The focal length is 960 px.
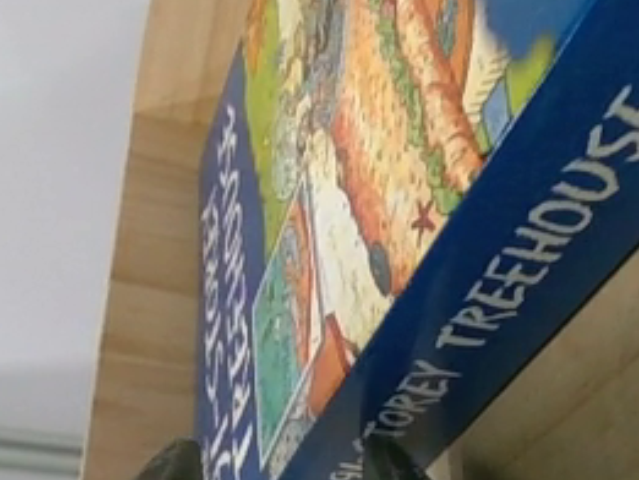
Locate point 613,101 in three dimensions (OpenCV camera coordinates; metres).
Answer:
(0.028, -0.013, 0.092)

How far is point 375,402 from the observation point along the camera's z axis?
136 millimetres

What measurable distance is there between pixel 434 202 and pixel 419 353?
25 mm

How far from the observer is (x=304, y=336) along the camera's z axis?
0.496 ft

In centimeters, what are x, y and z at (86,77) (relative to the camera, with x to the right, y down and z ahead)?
(-11.7, -8.1, 48.8)

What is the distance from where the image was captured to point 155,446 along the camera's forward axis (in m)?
0.233

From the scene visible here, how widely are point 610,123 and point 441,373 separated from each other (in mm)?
47

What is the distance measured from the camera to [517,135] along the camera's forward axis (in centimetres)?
9.6

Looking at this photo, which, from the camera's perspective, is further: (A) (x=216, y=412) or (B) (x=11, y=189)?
(B) (x=11, y=189)

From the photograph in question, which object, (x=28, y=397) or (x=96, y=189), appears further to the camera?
(x=28, y=397)

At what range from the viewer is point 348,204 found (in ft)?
0.458

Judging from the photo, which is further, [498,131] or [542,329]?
[542,329]

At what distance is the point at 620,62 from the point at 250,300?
11.4cm

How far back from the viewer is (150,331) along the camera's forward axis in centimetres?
25.2

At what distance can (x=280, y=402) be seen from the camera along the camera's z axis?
158 mm

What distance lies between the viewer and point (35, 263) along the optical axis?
621mm

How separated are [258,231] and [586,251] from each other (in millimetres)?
93

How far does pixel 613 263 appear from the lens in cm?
11.0

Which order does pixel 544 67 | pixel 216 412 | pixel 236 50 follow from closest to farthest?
pixel 544 67, pixel 216 412, pixel 236 50

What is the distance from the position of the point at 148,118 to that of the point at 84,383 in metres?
0.508

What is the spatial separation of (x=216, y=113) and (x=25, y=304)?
1.460 feet

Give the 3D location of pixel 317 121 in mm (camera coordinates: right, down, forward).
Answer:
(0, -20, 163)

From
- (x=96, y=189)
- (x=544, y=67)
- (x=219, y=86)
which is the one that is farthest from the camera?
(x=96, y=189)
